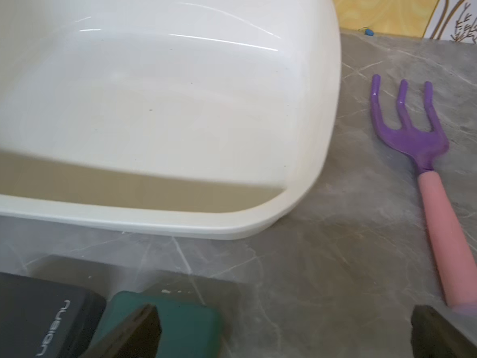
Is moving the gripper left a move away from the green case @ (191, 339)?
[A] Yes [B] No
B
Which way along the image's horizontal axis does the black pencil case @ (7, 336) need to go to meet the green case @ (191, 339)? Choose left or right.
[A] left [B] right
B
